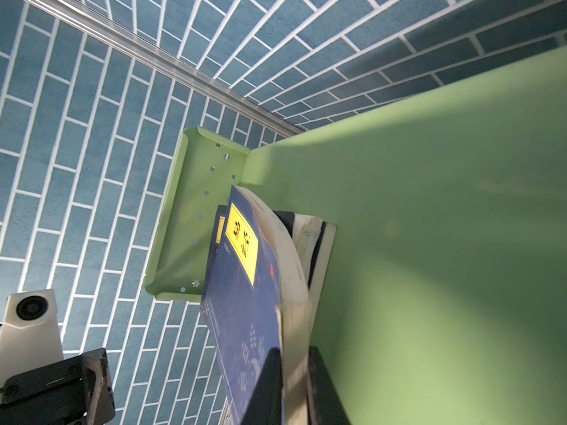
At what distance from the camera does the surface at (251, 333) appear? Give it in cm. 13.9 centimetres
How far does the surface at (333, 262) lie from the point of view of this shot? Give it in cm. 15.7 centimetres
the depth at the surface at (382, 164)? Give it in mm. 143 millimetres
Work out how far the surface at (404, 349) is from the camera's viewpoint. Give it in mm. 109 millimetres
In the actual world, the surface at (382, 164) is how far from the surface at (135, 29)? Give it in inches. 22.9 inches
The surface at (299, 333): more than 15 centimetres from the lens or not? Nope
